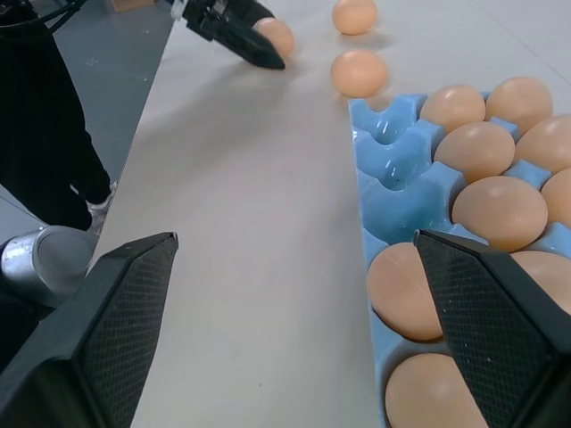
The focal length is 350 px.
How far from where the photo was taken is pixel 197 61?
1.317 feet

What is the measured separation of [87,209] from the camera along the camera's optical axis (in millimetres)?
1130

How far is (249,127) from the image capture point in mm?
308

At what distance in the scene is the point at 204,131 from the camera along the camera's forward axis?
1.021 ft

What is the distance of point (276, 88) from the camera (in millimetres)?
344

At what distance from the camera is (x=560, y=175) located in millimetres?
177

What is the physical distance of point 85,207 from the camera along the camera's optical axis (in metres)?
1.11

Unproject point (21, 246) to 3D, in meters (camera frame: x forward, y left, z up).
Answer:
(0.343, 0.256, -0.033)

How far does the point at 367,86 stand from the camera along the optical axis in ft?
0.98

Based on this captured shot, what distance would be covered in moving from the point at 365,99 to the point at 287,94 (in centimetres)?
7.4

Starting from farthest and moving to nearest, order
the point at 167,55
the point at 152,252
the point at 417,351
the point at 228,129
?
the point at 167,55 → the point at 228,129 → the point at 417,351 → the point at 152,252

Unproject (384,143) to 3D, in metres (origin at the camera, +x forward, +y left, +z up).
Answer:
(0.256, -0.076, 0.051)

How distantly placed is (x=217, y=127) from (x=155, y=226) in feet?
0.37

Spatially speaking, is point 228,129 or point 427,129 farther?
point 228,129

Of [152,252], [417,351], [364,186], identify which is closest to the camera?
[152,252]

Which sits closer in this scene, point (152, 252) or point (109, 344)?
point (109, 344)

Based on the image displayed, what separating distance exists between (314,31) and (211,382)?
0.39m

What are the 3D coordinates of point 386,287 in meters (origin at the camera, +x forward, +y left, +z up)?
(0.149, -0.045, -0.032)

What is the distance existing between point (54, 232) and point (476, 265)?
1.340 feet

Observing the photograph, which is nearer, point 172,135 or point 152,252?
point 152,252

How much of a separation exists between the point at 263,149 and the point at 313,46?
0.18 metres

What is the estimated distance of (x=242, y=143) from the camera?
29.5 cm

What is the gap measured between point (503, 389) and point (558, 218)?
5.59 inches
